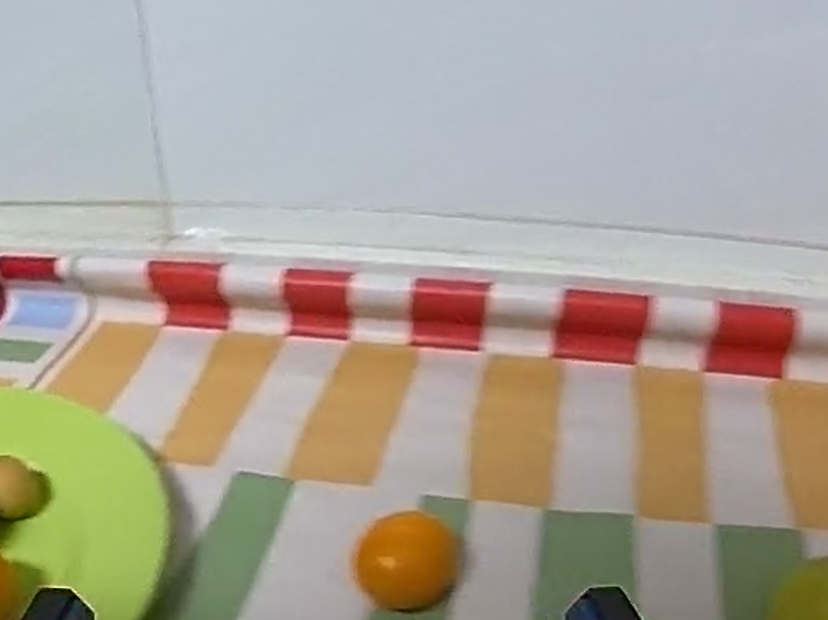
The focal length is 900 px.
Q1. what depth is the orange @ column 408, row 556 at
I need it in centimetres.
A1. 29.4 centimetres

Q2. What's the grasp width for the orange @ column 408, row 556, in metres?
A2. 0.036 metres

